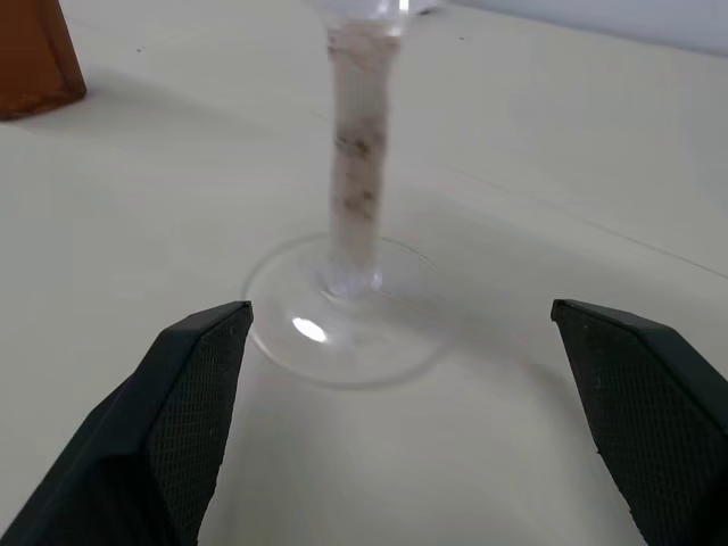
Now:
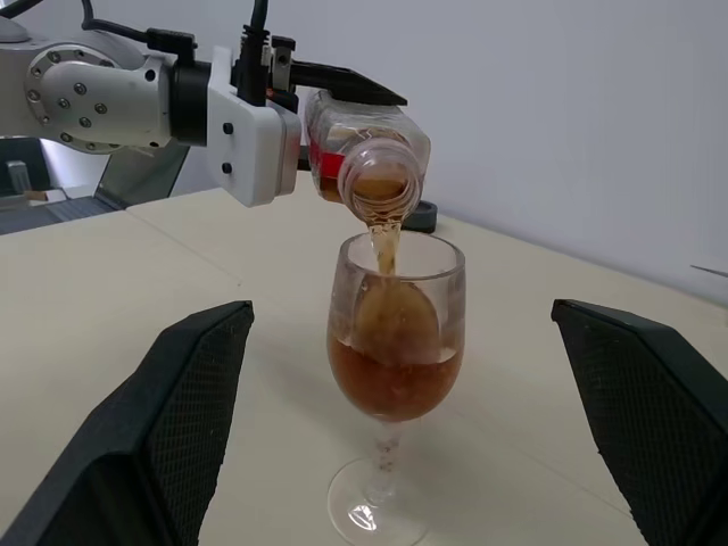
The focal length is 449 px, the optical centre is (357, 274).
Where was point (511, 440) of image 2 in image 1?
[555, 237]
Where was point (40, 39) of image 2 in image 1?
out of view
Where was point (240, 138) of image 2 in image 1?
out of view
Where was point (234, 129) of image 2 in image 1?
out of view
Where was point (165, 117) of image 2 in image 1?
out of view
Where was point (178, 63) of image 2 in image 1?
out of view
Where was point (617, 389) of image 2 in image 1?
on the gripper
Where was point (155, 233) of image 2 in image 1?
out of view
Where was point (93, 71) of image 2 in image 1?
out of view
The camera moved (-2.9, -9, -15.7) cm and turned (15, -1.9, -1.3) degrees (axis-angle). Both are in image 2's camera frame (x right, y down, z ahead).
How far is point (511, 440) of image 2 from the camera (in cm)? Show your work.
Match in image 1: (555, 237)
Lens distortion: small
Without the rotation = (555, 237) rotated by (-15, 1.9, 1.3) degrees = (576, 361)
Disparity in y = 361 - 440 = -79 px
Pixels from centre = 361 - 274 = 87 px
Depth = (focal length * move down - pixels from centre * move ahead) / disparity = (449 * (-9) - 87 * (-15.7)) / (-79) = (-4041 - (-1365.9)) / (-79) = -2675.1 / (-79) = 33.9 cm
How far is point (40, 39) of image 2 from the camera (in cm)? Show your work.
Match in image 1: out of view, so can't triangulate
Depth by eye: about 22.4 cm
